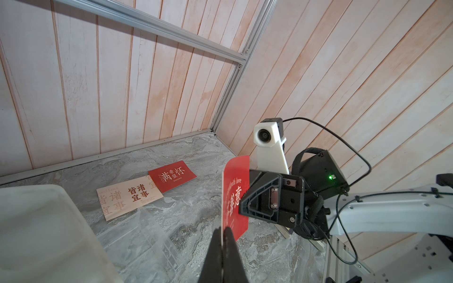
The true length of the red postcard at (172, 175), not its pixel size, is 12.6cm.
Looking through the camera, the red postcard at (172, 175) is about 53.7cm away.
